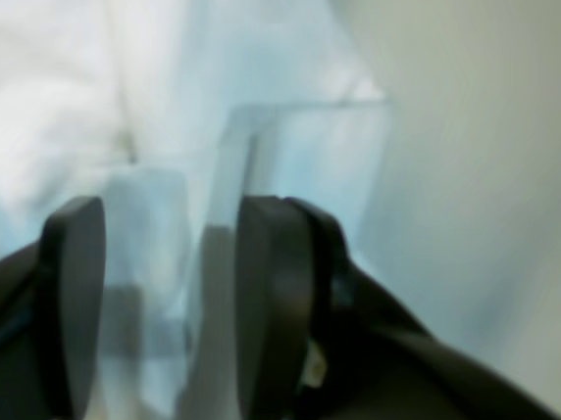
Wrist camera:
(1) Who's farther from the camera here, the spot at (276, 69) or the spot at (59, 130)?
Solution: spot at (276, 69)
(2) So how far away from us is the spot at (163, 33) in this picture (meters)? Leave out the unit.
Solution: 0.136
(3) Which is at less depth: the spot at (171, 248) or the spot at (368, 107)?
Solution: spot at (171, 248)
